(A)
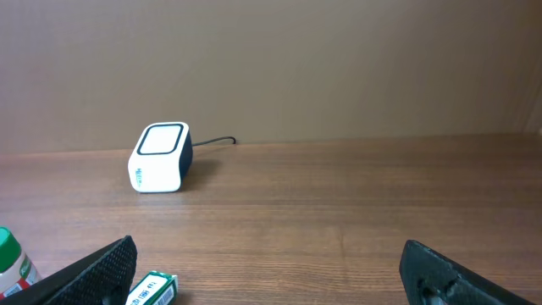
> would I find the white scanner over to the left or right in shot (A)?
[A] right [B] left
B
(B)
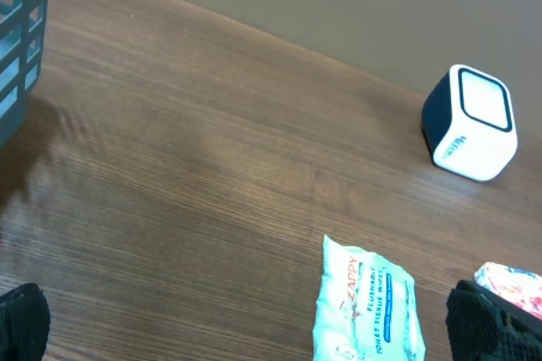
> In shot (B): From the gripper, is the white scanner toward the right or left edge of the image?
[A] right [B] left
A
